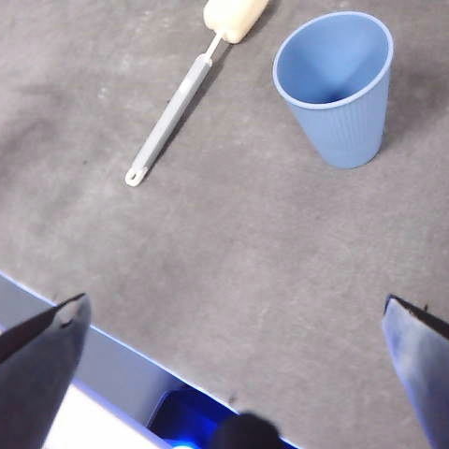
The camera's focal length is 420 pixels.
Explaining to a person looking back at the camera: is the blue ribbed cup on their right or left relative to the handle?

left

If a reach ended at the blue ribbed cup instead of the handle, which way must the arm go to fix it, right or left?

left

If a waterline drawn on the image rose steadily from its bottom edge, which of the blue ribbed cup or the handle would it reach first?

the handle

